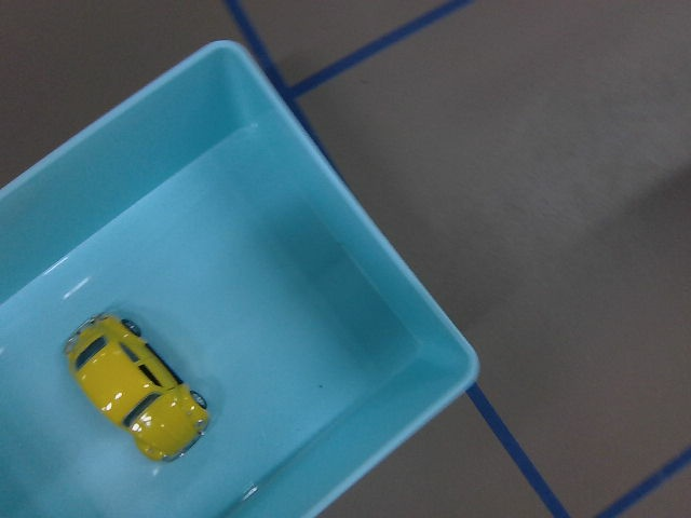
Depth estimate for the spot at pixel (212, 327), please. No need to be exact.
35 centimeters

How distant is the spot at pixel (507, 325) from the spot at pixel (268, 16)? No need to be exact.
29 centimeters

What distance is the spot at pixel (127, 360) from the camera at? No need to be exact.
32 centimeters

